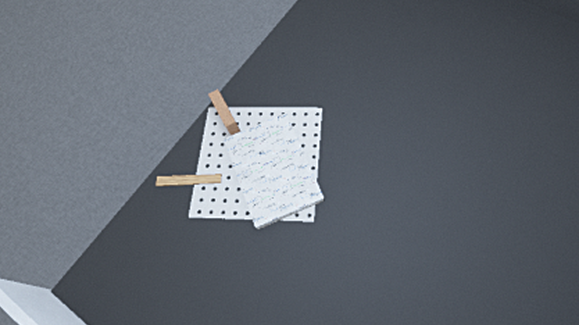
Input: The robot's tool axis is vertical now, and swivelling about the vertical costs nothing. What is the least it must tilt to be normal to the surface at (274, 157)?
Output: 0°.
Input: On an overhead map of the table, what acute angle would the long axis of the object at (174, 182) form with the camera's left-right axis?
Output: 1°.
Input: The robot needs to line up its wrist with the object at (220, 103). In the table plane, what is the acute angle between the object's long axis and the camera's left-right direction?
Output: 63°.
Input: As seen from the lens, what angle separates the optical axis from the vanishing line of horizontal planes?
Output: 65°.
